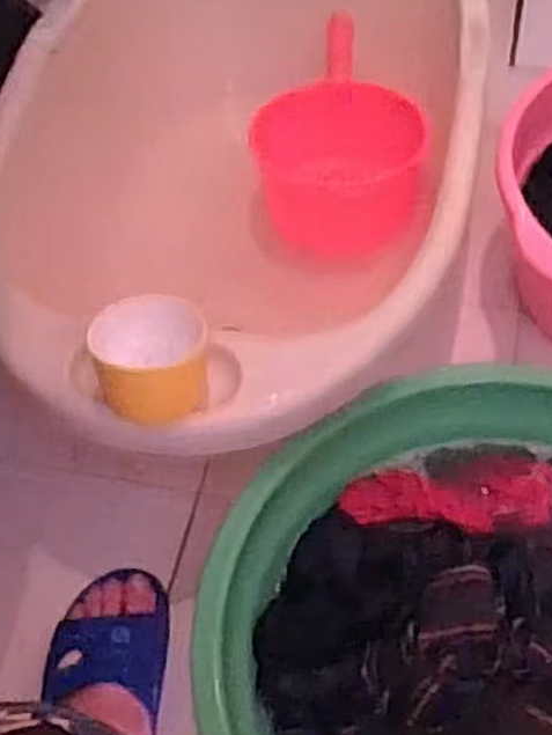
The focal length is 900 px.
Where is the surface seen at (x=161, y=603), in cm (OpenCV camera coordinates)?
(-10.7, 22.1, 83.8)

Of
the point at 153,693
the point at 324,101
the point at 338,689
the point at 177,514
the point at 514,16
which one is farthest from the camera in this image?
the point at 514,16

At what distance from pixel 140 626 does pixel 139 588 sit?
38mm

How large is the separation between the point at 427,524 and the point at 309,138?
0.52 m

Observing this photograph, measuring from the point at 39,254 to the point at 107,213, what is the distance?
0.318 ft

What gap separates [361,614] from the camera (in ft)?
2.35

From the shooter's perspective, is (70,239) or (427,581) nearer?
(427,581)

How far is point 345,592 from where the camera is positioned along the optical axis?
72.9 cm

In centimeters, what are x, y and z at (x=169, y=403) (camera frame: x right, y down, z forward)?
(-8.3, 2.8, 70.7)

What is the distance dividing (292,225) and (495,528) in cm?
47.9

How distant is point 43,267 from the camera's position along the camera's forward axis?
109.8 cm

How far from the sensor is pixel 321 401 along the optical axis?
74.6 centimetres

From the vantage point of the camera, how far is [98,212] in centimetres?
112.3

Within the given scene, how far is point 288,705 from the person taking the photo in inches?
27.26

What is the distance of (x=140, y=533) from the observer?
0.93m

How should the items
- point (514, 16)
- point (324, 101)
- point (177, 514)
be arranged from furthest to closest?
point (514, 16) → point (324, 101) → point (177, 514)

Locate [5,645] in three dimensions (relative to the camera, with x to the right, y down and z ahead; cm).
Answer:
(-25.3, 26.1, 84.4)

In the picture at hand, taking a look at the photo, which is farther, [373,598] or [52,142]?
[52,142]

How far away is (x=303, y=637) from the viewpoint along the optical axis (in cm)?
71.5

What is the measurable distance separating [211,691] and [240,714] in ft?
0.10

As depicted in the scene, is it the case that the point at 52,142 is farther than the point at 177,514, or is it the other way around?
the point at 52,142

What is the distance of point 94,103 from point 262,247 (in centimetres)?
25.9

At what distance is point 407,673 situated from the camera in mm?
690
